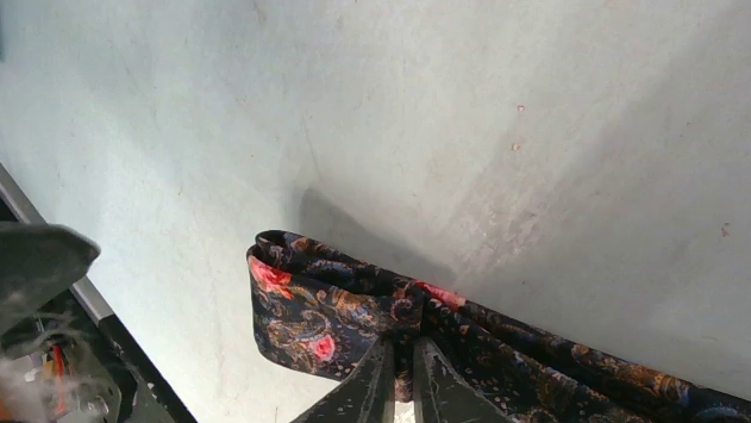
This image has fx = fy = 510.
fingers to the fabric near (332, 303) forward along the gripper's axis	0.6 cm.
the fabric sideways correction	1.9 cm left.
